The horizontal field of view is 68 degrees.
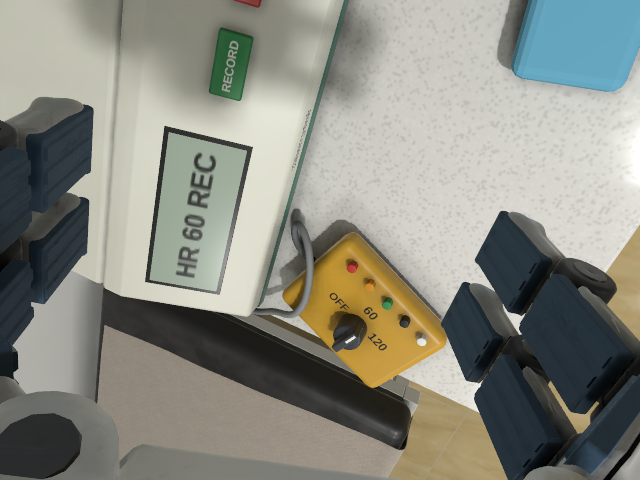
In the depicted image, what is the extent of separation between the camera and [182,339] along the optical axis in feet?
2.657

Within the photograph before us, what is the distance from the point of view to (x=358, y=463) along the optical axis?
79.0 cm

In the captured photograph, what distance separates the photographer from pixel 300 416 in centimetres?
78.9

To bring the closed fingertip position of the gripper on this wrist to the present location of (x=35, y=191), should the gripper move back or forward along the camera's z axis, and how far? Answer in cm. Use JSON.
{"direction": "back", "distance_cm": 4.0}

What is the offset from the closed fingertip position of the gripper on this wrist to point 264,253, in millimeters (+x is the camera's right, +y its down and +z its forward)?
(-37, 14, 242)

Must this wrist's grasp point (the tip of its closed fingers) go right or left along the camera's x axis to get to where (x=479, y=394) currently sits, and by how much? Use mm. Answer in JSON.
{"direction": "right", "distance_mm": 55}

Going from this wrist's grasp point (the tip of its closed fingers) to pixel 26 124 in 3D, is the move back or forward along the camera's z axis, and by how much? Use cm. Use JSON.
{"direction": "back", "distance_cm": 4.4}

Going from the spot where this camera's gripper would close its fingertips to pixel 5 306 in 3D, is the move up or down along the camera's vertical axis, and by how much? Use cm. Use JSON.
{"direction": "down", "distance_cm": 1.7}

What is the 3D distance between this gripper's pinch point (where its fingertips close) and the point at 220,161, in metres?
0.213

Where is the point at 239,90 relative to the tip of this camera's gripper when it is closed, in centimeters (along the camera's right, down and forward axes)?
(-4.5, -9.6, 16.7)

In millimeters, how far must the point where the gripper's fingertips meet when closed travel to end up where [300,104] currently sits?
201

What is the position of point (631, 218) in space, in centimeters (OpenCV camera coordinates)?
(21.5, -1.5, 32.8)

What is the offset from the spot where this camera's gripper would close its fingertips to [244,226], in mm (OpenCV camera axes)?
(-51, -8, 226)

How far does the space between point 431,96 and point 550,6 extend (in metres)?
0.091

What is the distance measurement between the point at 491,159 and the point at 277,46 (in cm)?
16.9

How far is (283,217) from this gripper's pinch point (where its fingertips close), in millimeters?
246

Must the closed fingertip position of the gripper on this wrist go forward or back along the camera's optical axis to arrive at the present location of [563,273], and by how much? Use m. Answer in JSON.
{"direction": "back", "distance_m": 0.028}

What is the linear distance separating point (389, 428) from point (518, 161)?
0.539m

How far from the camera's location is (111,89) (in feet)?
1.061

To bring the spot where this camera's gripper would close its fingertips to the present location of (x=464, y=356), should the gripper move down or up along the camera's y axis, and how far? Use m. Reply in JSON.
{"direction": "down", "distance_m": 0.040}
